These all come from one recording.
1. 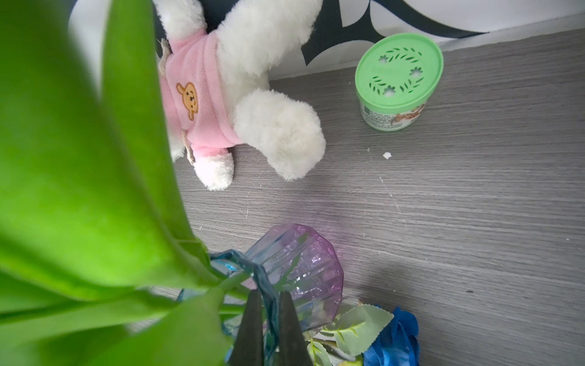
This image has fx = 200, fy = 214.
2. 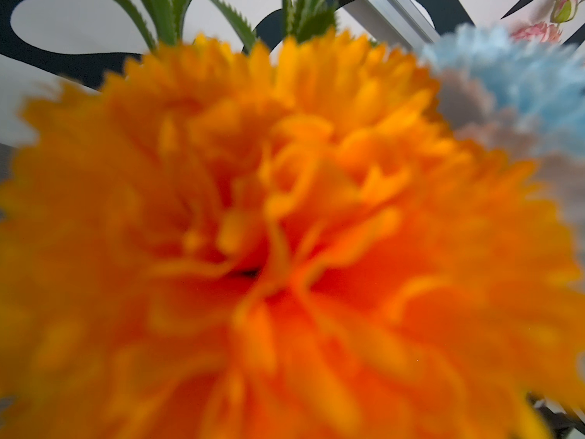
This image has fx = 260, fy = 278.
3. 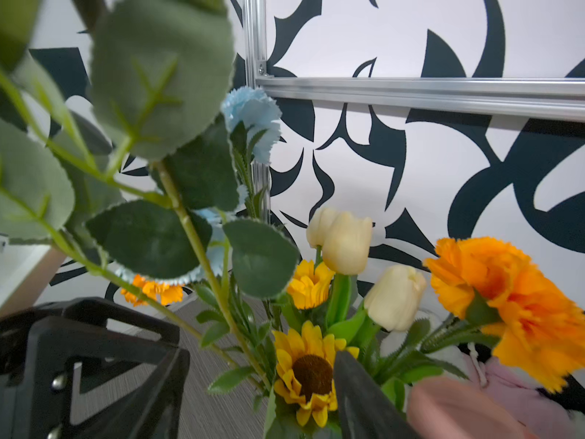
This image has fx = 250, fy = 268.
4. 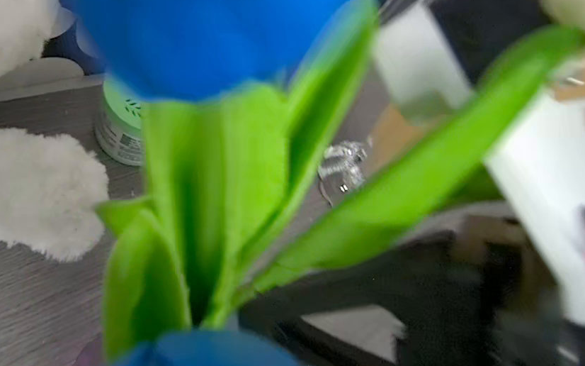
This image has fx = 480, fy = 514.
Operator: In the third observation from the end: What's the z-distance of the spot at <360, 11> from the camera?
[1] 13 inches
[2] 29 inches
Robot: [1] 13 inches
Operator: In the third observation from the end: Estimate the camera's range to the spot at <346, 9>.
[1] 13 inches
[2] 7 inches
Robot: [1] 13 inches
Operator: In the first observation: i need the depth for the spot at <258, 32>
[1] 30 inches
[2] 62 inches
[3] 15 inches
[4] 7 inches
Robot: [4] 7 inches
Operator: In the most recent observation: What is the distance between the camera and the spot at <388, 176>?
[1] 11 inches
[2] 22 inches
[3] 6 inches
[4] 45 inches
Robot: [3] 6 inches
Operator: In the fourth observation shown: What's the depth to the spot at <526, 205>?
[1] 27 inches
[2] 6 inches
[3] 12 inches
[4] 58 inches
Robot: [2] 6 inches
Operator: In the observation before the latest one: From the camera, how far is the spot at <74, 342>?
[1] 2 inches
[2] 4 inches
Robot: [2] 4 inches
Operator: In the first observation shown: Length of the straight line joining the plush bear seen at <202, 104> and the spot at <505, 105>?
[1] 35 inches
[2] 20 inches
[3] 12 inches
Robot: [3] 12 inches
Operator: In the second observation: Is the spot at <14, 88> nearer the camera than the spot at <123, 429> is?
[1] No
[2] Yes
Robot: [1] No
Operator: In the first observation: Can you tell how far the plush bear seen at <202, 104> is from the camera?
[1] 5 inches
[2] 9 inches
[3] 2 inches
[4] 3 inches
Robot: [2] 9 inches
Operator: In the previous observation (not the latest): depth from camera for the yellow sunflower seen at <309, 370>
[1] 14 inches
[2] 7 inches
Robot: [2] 7 inches
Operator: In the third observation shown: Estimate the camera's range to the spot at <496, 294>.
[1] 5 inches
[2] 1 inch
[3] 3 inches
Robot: [1] 5 inches
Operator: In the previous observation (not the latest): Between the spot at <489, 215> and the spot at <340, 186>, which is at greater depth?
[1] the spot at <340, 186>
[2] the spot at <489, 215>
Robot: [1] the spot at <340, 186>
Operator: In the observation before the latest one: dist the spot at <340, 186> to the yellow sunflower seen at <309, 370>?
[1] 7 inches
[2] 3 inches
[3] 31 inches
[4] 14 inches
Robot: [4] 14 inches
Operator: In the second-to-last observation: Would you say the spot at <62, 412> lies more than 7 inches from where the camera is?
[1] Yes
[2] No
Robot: [2] No
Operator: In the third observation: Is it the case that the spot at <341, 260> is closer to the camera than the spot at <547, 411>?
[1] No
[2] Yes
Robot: [2] Yes
